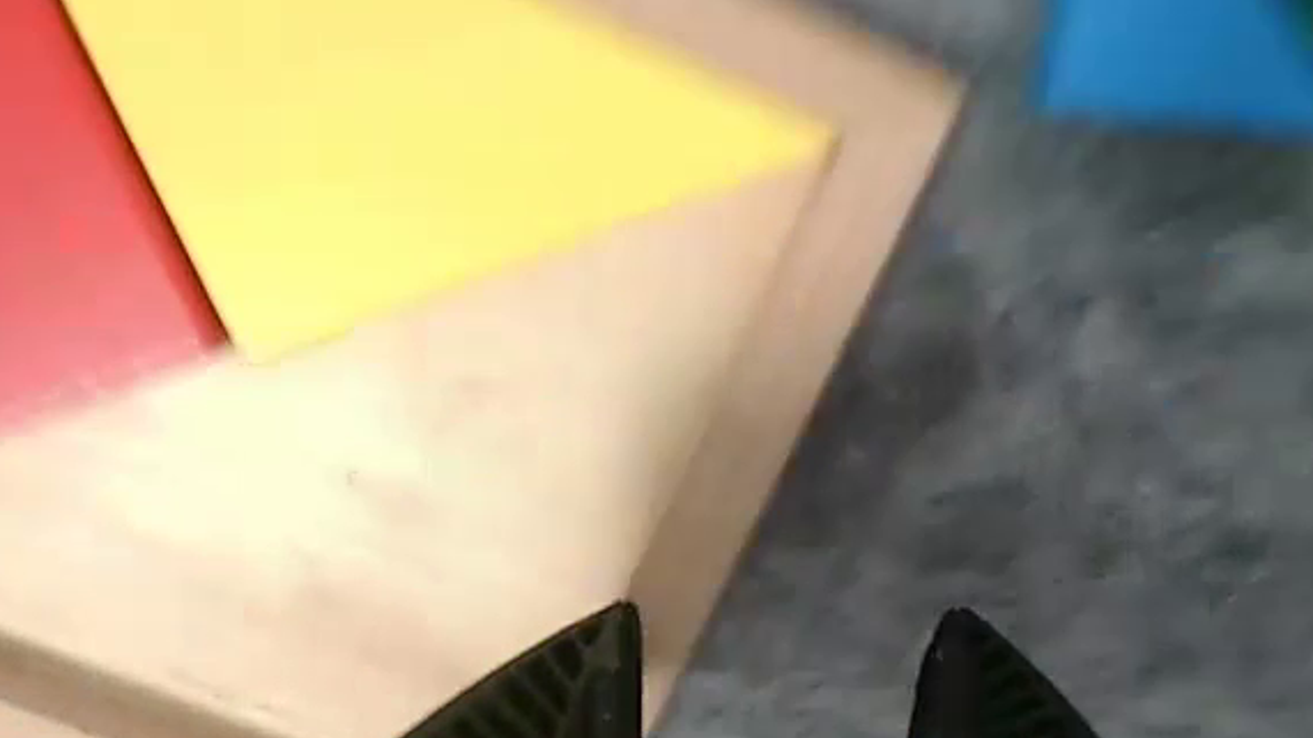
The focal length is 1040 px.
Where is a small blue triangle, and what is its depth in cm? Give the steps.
Location: (1183, 31)
Opposite edges: (1052, 29), (1311, 29)
Apparent size = 1311 - 1052 = 259 px
Physical size ≈ 2.8 cm
Depth = focal length * physical size / apparent size = 1040 * 2.8 / 259 = 11.2 cm
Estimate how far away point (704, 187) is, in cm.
12.1
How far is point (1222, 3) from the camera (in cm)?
11.1
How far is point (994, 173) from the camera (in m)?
0.12
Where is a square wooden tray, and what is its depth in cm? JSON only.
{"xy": [233, 571], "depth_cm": 13.5}
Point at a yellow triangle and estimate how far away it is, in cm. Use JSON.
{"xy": [371, 123], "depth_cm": 11.9}
